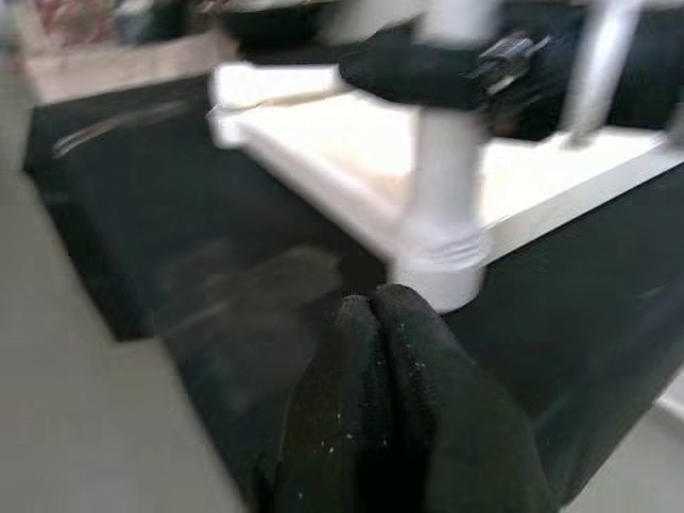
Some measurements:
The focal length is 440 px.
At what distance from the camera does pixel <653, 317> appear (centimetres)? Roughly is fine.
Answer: 23cm
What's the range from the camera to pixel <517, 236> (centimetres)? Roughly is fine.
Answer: 26cm
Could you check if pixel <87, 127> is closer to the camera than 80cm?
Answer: yes
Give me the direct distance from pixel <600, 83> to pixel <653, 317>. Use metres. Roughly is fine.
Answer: 0.15m
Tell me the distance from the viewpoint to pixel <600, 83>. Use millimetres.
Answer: 131mm
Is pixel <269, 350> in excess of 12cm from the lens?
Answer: yes
